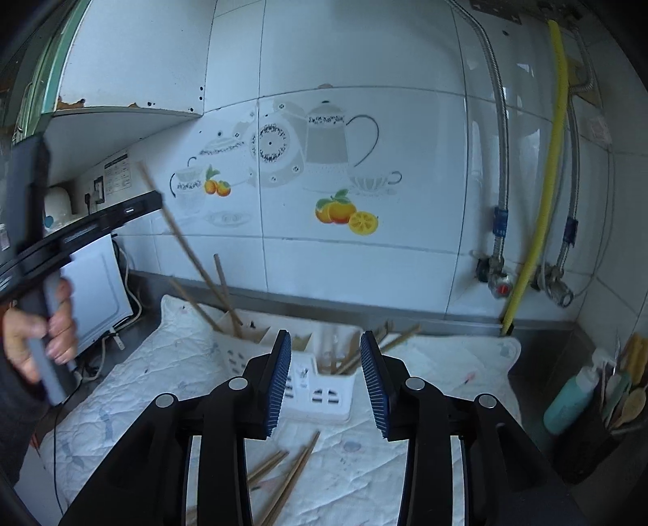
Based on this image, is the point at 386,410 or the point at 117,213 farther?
the point at 117,213

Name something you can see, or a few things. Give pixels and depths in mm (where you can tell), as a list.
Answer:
- quilted cloth [425,364]: 395 mm
- white appliance [101,291]
- teal bottle [567,401]
- holder [320,391]: 300 mm

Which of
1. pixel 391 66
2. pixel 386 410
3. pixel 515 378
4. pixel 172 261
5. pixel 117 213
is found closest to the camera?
pixel 386 410

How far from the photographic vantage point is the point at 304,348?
338 millimetres

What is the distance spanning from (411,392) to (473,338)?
14.51 inches

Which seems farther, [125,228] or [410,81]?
[125,228]

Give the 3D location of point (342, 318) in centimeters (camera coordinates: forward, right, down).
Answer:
(42.6, 3.3, 7.5)

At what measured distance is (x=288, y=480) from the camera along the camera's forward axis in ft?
0.77

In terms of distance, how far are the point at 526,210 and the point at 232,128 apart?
0.51 m

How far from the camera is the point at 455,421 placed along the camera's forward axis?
2.41 inches

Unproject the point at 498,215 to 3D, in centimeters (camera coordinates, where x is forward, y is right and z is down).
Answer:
(27.9, 24.6, -8.4)

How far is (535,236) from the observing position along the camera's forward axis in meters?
0.28

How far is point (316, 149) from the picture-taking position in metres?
0.35

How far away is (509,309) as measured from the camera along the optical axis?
13.41 inches

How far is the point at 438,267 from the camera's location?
368 mm

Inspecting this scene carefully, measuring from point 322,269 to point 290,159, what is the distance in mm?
193

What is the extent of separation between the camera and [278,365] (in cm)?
9.3

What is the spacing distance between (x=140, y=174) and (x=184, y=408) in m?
0.64
